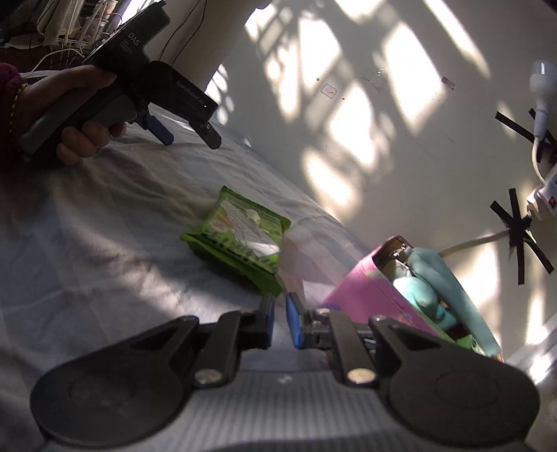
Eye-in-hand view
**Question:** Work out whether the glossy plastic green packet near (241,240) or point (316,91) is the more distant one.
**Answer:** point (316,91)

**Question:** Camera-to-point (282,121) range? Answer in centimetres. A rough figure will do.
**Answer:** approximately 56 cm

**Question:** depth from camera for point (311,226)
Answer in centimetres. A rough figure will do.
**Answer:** approximately 41 cm

